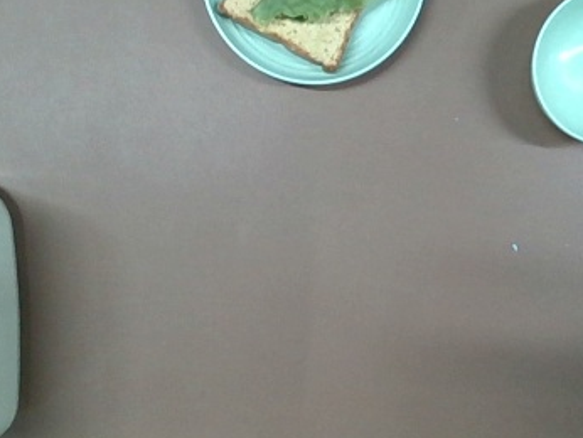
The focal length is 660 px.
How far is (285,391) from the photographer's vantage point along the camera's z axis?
24.99 inches

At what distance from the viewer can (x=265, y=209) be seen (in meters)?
0.625

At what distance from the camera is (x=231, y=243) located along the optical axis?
629 mm

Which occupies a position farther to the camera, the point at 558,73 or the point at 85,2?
the point at 85,2

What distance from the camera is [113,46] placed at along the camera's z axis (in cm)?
62.5

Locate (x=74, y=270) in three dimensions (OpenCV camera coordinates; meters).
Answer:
(-0.206, 0.050, 0.643)

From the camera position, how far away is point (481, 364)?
0.618m

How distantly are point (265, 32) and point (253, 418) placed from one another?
0.365 metres

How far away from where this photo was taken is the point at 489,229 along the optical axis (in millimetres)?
609

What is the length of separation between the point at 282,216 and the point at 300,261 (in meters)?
0.047

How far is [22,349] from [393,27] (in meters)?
0.467

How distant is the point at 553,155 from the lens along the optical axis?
0.600 m

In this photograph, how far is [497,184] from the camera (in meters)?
0.606

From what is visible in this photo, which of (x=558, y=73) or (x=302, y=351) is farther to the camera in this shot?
(x=302, y=351)

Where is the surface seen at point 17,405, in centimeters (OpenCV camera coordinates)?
(-26.6, 18.2, 65.2)

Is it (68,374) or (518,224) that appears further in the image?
(68,374)

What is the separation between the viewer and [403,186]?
613 millimetres

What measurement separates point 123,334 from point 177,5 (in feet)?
1.032

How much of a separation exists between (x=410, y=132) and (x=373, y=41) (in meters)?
0.090

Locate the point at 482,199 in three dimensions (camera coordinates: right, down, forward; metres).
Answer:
(0.182, -0.018, 0.608)

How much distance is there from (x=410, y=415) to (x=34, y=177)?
426 millimetres
